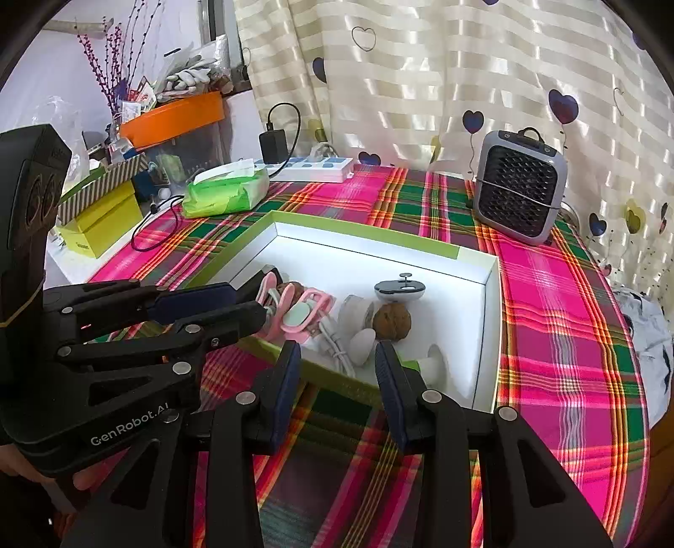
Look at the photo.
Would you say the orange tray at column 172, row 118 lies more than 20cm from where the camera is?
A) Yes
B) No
A
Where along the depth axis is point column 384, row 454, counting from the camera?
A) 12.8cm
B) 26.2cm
A
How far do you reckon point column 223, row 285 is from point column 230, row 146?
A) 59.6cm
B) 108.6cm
A
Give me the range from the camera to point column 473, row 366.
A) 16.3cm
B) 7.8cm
A
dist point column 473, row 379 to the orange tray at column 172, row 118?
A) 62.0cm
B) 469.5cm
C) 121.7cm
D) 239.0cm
A
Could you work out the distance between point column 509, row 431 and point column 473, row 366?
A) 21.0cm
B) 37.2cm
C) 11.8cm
C
